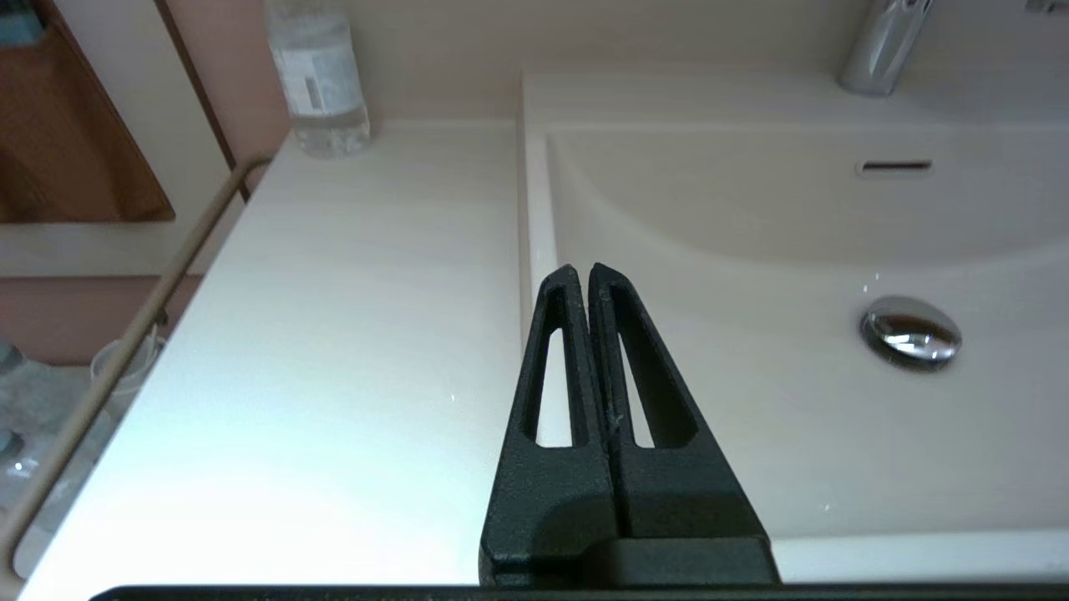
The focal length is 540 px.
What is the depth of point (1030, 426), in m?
0.377
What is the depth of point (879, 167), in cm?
44.3
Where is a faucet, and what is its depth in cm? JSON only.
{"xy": [892, 23], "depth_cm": 43.7}
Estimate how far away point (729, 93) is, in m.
0.474
